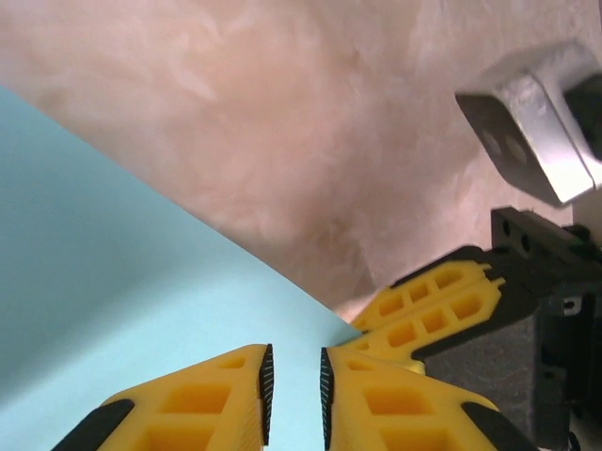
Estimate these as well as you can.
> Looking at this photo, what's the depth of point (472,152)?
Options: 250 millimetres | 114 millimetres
250 millimetres
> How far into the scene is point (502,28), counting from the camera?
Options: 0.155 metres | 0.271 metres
0.271 metres
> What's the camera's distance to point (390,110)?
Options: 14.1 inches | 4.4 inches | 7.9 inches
7.9 inches
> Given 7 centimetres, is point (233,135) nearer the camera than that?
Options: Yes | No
No
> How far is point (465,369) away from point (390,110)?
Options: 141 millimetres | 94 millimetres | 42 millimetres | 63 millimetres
141 millimetres
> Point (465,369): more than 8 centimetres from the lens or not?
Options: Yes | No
Yes
